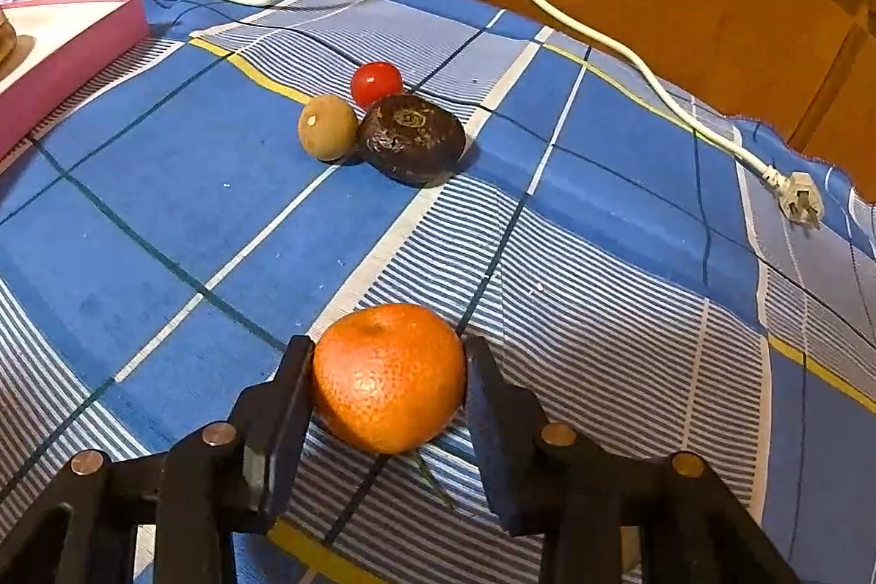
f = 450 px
Prompt: Along the camera's axes, how far is it from the tangerine @ (390, 366) to the red tomato @ (378, 78) in each of left/right, up/down and forward/back? A rough figure will do.
Response: Left 0 inches, up 4 inches and forward 4 inches

Prompt: Which is it for the tangerine to reach the dark fruit @ (415, 141): farther from the camera, or closer to it?
Response: Farther

Prompt: Is the tangerine too big across to fit between gripper fingers set to 0.7 inches?
Response: Yep

Prompt: For moving the tangerine to the dark fruit @ (415, 141), state the direction in the image: up or down.
Response: Up

